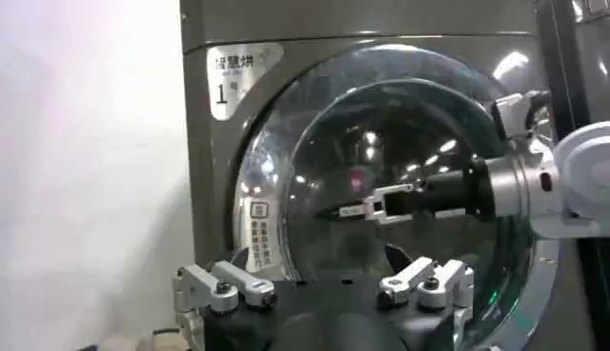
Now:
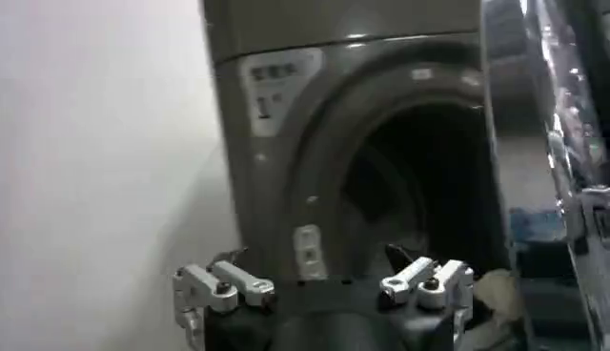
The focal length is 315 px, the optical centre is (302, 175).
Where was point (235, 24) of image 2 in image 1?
[205, 17]
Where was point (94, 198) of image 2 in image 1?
[101, 173]
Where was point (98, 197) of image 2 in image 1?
[105, 173]
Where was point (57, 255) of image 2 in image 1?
[64, 222]
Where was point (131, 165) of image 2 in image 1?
[136, 145]
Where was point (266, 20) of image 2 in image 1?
[232, 15]
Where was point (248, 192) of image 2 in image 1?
[201, 168]
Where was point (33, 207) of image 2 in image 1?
[47, 176]
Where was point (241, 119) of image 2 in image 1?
[201, 103]
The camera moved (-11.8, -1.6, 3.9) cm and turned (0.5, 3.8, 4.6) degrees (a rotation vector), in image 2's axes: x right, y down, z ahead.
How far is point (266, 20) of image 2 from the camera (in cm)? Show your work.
Same point in image 1: (232, 15)
Lens distortion: small
With the camera's turn undone = (232, 15) rotated by (-0.5, -3.8, -4.6) degrees = (197, 23)
Shift in x = 197 - 266 = -69 px
Pixels from centre = 197 - 302 = -105 px
Depth = (focal length · move right - pixels from centre · move ahead) / shift = (315 · (-11.8) - (-105) · 3.9) / (-69) = (-3717 - (-409.5)) / (-69) = -3307.5 / (-69) = 47.9 cm
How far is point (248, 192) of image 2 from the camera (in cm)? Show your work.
Same point in image 1: (201, 168)
Lens distortion: small
With the camera's turn undone = (201, 168) rotated by (-0.5, -3.8, -4.6) degrees = (177, 180)
Shift in x = 177 - 248 = -71 px
Pixels from centre = 177 - 302 = -125 px
Depth = (focal length · move right - pixels from centre · move ahead) / shift = (315 · (-11.8) - (-125) · 3.9) / (-71) = (-3717 - (-487.5)) / (-71) = -3229.5 / (-71) = 45.5 cm
